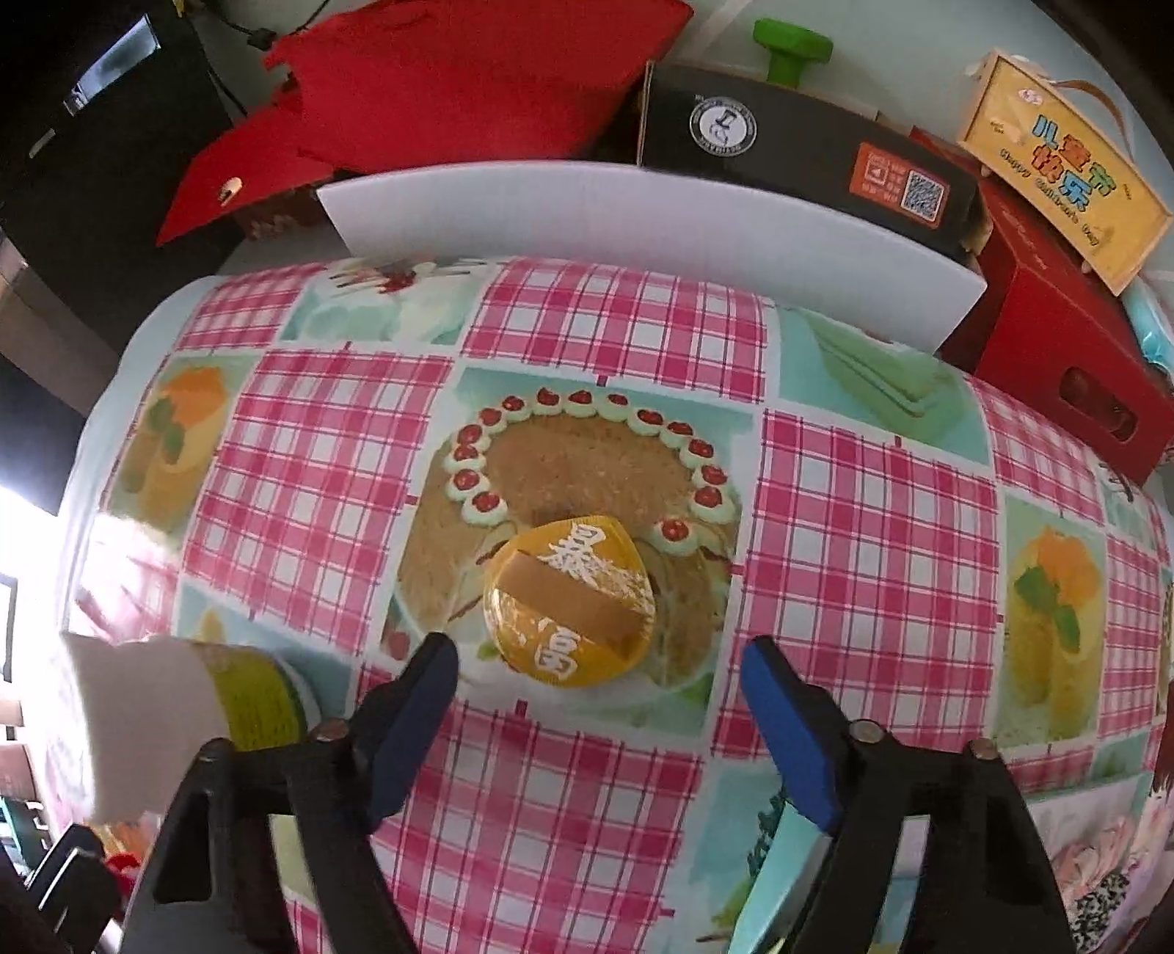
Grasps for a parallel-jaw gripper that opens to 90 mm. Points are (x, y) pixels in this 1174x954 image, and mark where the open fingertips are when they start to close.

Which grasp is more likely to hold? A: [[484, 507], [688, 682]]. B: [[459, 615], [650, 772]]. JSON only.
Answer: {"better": "A", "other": "slips"}

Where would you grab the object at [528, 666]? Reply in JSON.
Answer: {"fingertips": [[498, 692], [647, 511]]}

